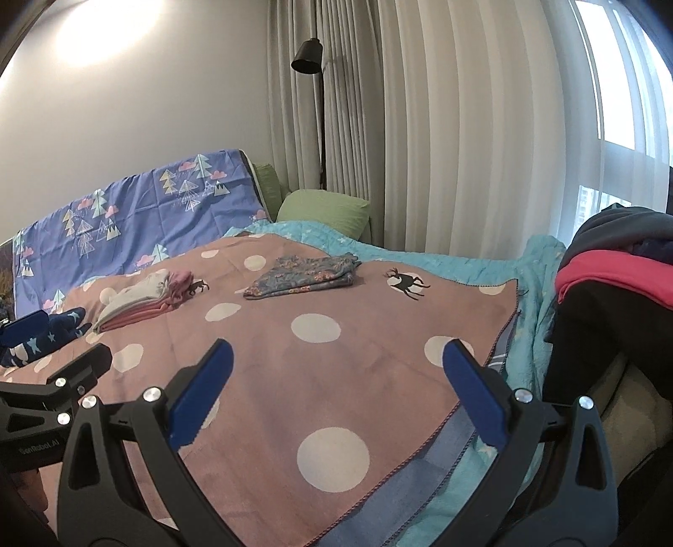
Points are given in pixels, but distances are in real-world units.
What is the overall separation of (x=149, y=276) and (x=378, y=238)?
2.793 ft

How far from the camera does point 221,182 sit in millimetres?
1149

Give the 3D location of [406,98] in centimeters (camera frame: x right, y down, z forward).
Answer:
(25.0, -62.1, 77.4)

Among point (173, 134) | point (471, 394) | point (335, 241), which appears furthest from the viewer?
point (173, 134)

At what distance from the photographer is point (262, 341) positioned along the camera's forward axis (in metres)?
0.327

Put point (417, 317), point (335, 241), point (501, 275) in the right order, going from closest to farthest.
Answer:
1. point (417, 317)
2. point (501, 275)
3. point (335, 241)

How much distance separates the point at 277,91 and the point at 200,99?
480mm

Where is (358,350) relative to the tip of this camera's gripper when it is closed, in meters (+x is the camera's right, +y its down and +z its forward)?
(0.023, 0.066, 0.174)

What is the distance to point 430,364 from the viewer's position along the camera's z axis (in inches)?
10.54

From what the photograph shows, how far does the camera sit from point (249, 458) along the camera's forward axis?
17.8 cm

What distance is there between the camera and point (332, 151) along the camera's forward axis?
1106mm

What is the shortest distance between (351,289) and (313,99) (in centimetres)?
113.1

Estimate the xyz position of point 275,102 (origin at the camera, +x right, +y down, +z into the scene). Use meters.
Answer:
(-0.396, -1.039, 1.349)

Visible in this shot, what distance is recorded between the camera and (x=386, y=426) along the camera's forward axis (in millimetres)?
205

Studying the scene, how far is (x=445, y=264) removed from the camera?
512 mm

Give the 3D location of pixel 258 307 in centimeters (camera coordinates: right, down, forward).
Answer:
(-13.0, 6.7, 40.6)

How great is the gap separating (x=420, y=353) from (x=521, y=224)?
0.563 m

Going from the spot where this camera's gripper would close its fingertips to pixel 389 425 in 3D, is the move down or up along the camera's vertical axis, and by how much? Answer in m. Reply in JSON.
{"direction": "down", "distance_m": 0.112}

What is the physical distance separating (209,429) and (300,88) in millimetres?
1405

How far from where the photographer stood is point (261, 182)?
4.240 feet

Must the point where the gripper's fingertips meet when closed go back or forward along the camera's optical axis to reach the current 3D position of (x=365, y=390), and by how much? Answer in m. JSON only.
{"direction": "forward", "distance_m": 0.118}

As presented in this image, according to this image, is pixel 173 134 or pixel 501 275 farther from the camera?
pixel 173 134

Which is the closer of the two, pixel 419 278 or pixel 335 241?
pixel 419 278

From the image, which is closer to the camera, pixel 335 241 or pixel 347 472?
pixel 347 472

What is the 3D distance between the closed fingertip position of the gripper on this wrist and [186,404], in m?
0.083

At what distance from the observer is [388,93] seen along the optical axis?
798mm

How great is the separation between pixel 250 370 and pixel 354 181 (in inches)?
36.49
